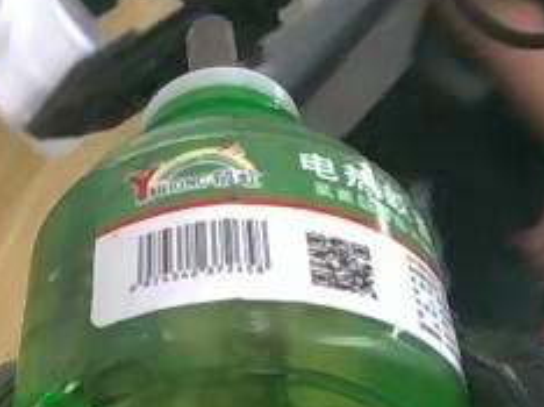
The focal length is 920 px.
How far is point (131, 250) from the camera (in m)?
0.08
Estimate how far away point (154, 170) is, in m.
0.09
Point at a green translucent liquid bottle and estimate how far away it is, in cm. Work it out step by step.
Location: (242, 398)
Edge pixels: (26, 318), (449, 318)
Size in the image = 449 - 26 = 423 px
Real size ~ 3.8 cm
Distance = focal length * real size / size in the image = 920 * 3.8 / 423 = 8.3 cm
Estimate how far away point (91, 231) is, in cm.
8.4
